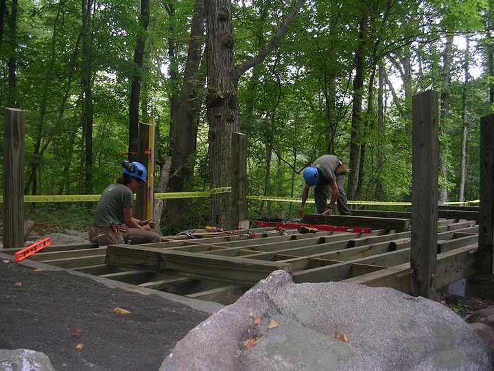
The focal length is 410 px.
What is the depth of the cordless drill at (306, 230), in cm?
609.4
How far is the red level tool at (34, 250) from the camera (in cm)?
412.1
